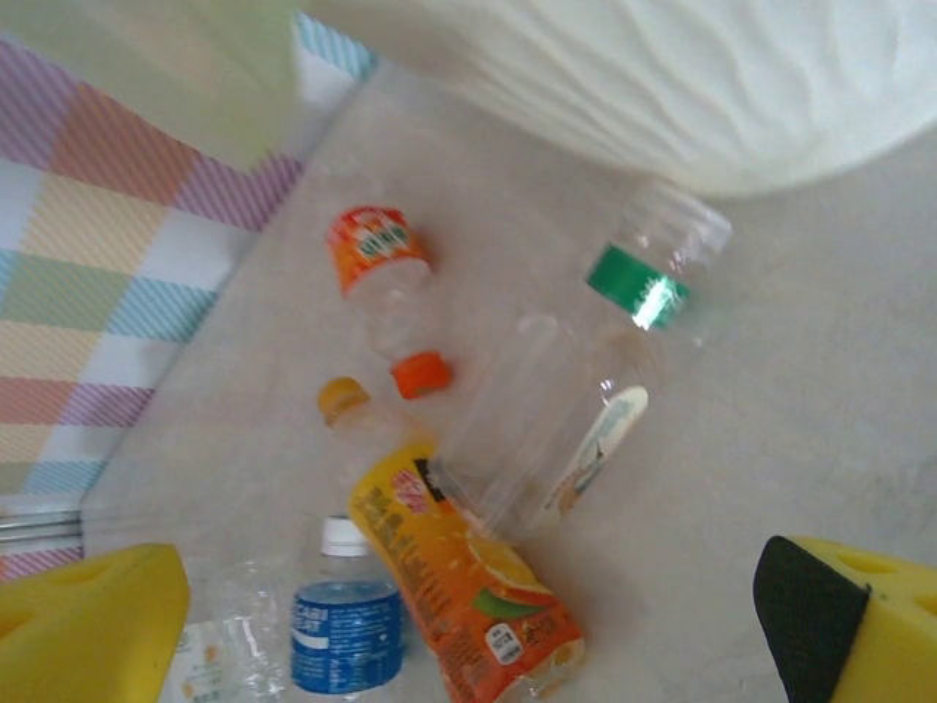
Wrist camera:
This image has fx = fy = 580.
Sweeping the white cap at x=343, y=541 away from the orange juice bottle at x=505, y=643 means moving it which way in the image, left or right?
left
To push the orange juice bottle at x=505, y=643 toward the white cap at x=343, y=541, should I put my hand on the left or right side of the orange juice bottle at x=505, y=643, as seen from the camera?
right
